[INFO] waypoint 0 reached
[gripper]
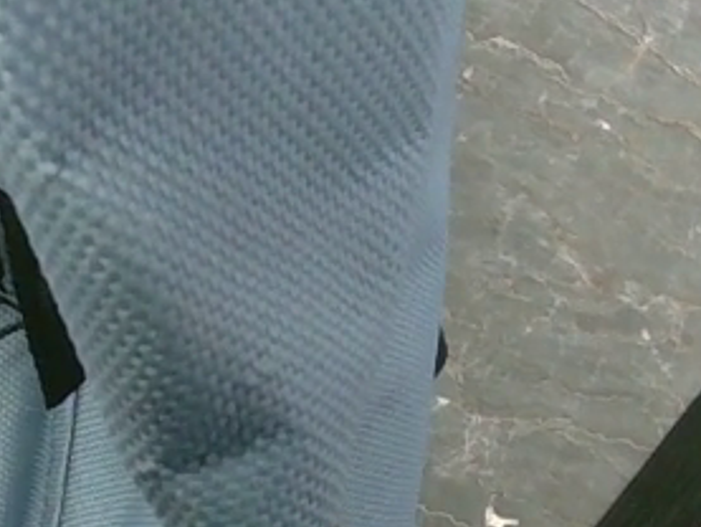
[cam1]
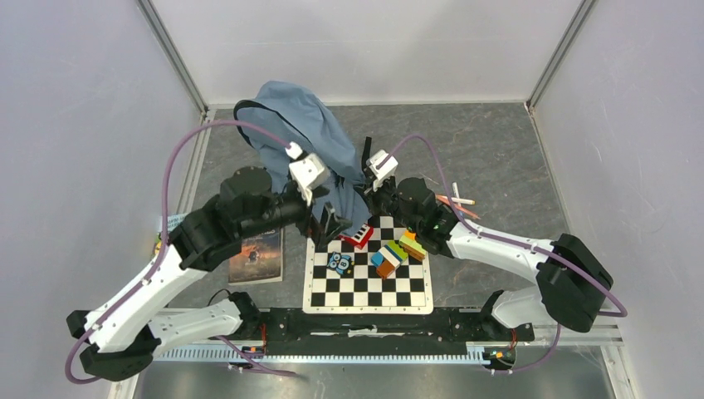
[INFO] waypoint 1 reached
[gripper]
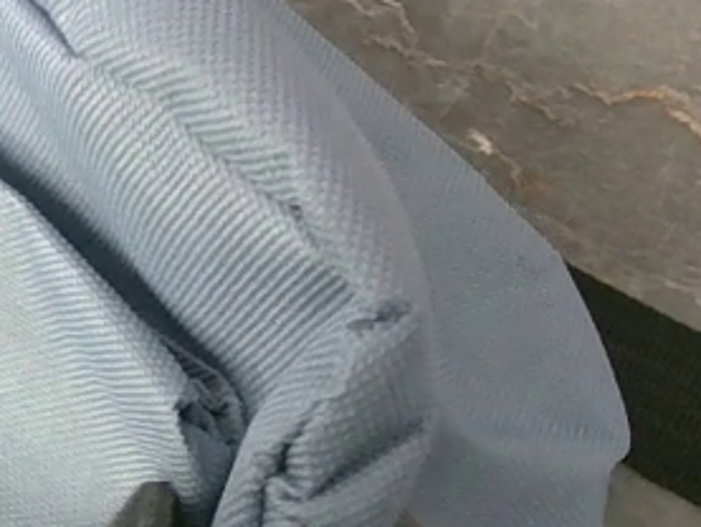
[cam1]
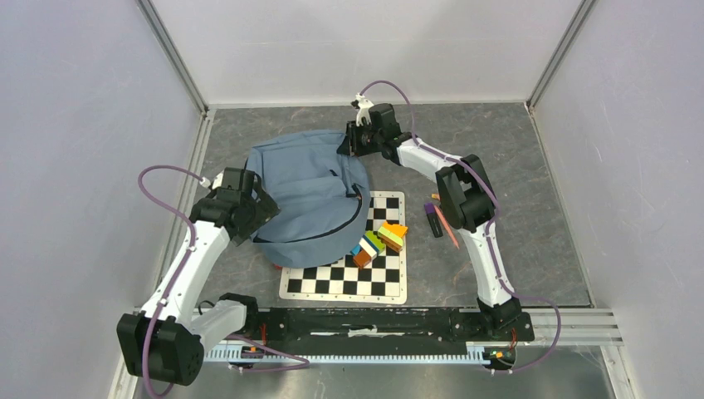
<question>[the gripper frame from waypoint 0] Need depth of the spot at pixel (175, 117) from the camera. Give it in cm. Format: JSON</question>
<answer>{"value_cm": 7.1}</answer>
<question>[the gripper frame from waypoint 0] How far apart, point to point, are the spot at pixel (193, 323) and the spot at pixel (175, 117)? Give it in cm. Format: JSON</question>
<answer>{"value_cm": 1.4}</answer>
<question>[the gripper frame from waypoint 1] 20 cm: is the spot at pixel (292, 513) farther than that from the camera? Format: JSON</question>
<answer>{"value": false}</answer>
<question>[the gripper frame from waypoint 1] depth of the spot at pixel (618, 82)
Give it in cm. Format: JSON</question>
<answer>{"value_cm": 20.1}</answer>
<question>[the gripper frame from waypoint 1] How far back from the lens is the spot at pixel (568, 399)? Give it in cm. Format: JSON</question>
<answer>{"value_cm": 17.4}</answer>
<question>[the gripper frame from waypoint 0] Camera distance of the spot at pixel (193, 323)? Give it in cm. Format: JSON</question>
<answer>{"value_cm": 7.5}</answer>
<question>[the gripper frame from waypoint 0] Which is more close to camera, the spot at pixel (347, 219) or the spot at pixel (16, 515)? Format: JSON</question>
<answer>{"value": "spot at pixel (347, 219)"}</answer>
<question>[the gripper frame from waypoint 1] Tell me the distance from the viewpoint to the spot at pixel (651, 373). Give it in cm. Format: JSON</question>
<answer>{"value_cm": 18.8}</answer>
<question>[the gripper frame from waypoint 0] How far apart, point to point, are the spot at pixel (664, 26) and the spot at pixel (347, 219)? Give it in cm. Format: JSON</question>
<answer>{"value_cm": 43.9}</answer>
